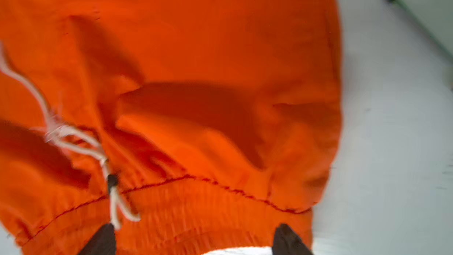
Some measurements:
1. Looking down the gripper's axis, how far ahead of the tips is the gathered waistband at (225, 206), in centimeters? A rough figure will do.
Close to 8 centimeters.
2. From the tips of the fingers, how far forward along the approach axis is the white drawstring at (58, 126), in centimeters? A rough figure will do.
Still 18 centimeters.
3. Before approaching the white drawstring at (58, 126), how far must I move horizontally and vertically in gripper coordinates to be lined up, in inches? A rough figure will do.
In the end effector's frame, pointing the fingers straight at the white drawstring at (58, 126) calls for a shift of 6 inches left and 3 inches down.
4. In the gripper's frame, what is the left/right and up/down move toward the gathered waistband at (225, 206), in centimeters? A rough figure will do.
It's 3 centimeters right and 8 centimeters down in the gripper's frame.
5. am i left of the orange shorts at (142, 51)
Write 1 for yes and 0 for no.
0
